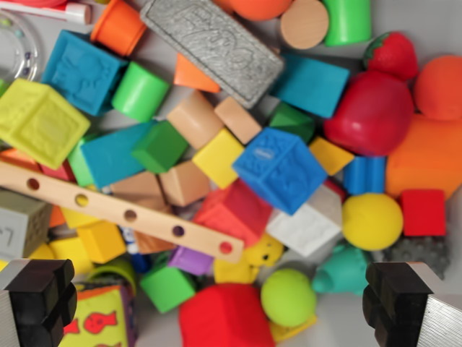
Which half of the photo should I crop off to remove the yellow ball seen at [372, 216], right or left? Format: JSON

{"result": "right"}

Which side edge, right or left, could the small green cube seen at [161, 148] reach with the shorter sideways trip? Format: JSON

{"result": "left"}

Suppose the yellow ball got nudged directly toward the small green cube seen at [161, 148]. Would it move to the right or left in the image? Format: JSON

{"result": "left"}

